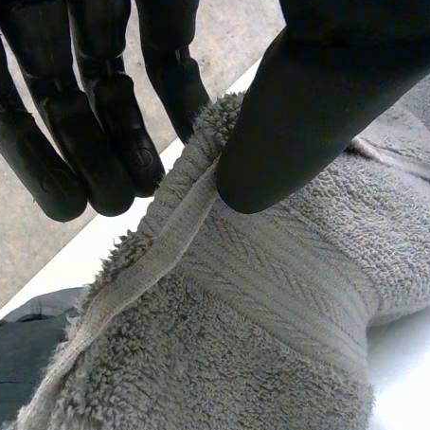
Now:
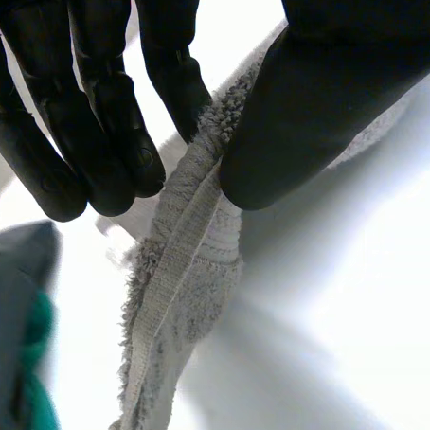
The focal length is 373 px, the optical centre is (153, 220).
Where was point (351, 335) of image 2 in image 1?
out of view
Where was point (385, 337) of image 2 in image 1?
out of view
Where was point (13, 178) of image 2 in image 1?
[75, 233]
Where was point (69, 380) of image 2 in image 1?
out of view
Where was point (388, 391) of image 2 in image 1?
out of view
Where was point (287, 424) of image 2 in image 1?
out of view
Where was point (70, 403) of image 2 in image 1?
out of view
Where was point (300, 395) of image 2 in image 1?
out of view
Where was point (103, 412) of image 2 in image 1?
out of view
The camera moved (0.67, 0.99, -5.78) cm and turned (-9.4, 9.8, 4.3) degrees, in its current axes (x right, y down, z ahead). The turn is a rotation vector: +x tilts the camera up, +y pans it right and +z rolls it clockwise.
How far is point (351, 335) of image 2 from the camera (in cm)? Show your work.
Match in image 1: out of view, so can't triangulate
Depth by eye ≈ 22.3 cm
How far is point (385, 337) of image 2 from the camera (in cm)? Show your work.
Match in image 1: out of view, so can't triangulate
Depth by eye ≈ 21.3 cm
